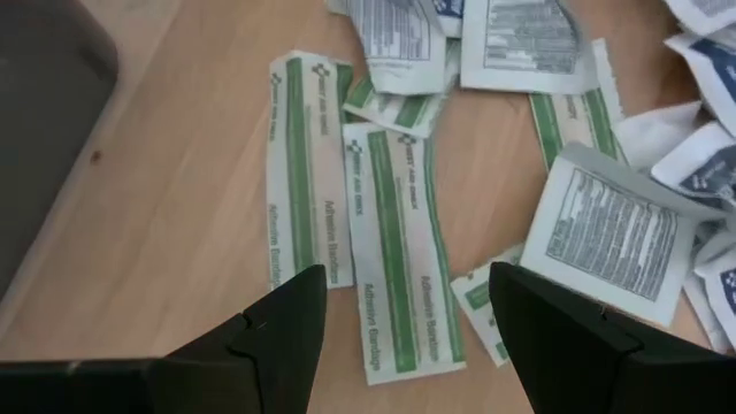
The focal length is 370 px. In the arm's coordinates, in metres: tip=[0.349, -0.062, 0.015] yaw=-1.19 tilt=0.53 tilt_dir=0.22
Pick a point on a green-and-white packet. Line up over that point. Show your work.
Green-and-white packet: pixel (409, 329)
Where the gripper would land: (395, 275)
Error right in the picture ~ 0.006 m
Error up in the picture ~ -0.018 m
Picture right, in the arm's axes = (cos(yaw), sin(yaw)) = (cos(-1.19), sin(-1.19)) = (0.372, -0.928)
Picture up, in the arm's axes = (-sin(yaw), cos(yaw)) = (0.928, 0.372)
Move = error right * picture right + error up * picture up = 0.006 * (0.372, -0.928) + (-0.018) * (0.928, 0.372) = (-0.014, -0.012) m
Target = tip + move = (0.349, -0.062) + (-0.014, -0.012) = (0.335, -0.074) m
Length of the move = sqrt((-0.014)**2 + (-0.012)**2) = 0.018 m
Lined up to begin with (within 0.02 m)? 0.018 < 0.02, so yes
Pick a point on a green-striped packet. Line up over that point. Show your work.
Green-striped packet: pixel (576, 119)
Where the gripper would land: (395, 275)
Error right in the picture ~ 0.070 m
Error up in the picture ~ 0.057 m
Picture right, in the arm's axes = (cos(yaw), sin(yaw)) = (cos(-1.19), sin(-1.19)) = (0.372, -0.928)
Picture up, in the arm's axes = (-sin(yaw), cos(yaw)) = (0.928, 0.372)
Move = error right * picture right + error up * picture up = 0.070 * (0.372, -0.928) + 0.057 * (0.928, 0.372) = (0.079, -0.044) m
Target = tip + move = (0.349, -0.062) + (0.079, -0.044) = (0.428, -0.106) m
Length of the move = sqrt(0.079**2 + (-0.044)**2) = 0.090 m
Lined up to begin with (within 0.02 m)? 0.090 >= 0.02, so no
